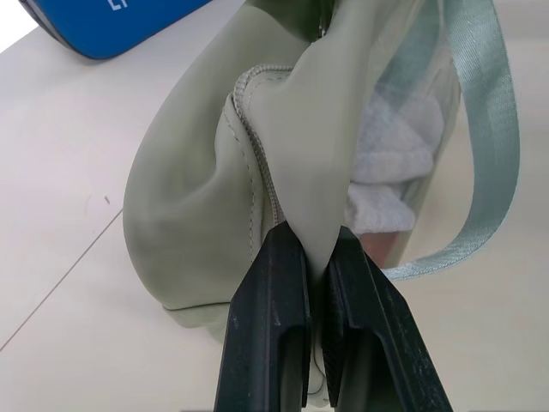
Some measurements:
> Is the point at x=222, y=150 farther from the camera than the point at x=334, y=397, or is it the other way around?
Options: the point at x=222, y=150 | the point at x=334, y=397
the point at x=222, y=150
> How far would I have to move to get from the point at x=334, y=397 to the point at x=222, y=150 in a straight line?
Options: 0.066 m | 0.100 m
0.066 m
> Say which is more distant from the camera: the point at x=190, y=158 or the point at x=346, y=104.
Options: the point at x=190, y=158 | the point at x=346, y=104
the point at x=190, y=158
> Tell me which of the point at x=55, y=287 and the point at x=225, y=104 sits nearer to the lens.
Options: the point at x=225, y=104 | the point at x=55, y=287
the point at x=225, y=104
> Between the point at x=225, y=104 and the point at x=55, y=287, what's the distance?
Options: 0.048 m | 0.221 m | 0.103 m
0.221 m
> Find the depth of the point at x=238, y=200.
Options: 0.099 m | 0.200 m | 0.024 m | 0.049 m
0.099 m
